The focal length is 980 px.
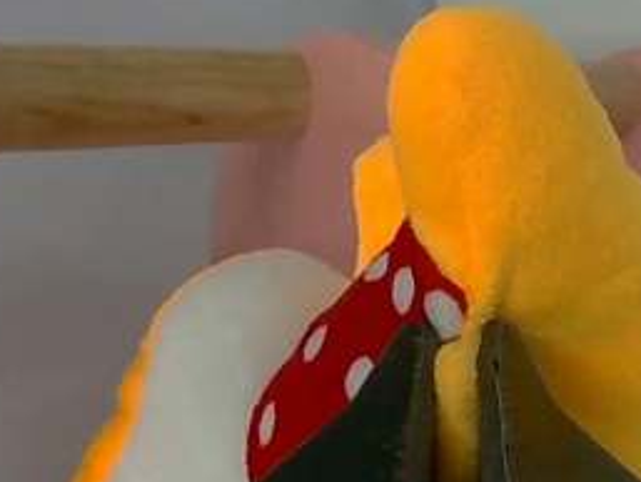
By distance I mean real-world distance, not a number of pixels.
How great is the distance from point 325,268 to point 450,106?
0.284 feet

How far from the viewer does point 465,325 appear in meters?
0.138

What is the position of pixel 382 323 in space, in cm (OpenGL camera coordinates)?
(1.0, -1.3, -15.5)

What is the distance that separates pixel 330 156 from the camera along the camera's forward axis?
0.313 m

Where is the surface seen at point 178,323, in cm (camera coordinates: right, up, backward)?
(-2.9, -1.7, -21.0)

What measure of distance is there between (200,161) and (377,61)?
252mm

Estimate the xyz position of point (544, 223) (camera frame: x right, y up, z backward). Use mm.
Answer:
(33, 3, -141)

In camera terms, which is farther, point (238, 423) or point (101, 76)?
point (101, 76)

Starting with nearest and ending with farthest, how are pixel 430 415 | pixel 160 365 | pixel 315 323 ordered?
pixel 430 415 → pixel 315 323 → pixel 160 365

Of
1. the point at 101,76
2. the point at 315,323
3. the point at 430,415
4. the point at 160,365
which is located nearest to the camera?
the point at 430,415

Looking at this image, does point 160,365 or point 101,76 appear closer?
point 160,365

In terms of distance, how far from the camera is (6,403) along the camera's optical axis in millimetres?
471

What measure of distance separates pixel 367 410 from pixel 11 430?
0.396 m

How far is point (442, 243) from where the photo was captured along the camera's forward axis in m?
0.146

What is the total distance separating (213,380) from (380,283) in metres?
0.052

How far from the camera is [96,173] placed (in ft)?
1.643

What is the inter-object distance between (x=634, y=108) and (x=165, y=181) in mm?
243

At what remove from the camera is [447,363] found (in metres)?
0.125

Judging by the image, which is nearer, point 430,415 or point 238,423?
point 430,415

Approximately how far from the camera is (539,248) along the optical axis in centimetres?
14.0

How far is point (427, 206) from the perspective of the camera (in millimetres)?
148

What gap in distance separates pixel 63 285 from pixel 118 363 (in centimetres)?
4.6

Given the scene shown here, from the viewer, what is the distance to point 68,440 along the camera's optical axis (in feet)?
1.580
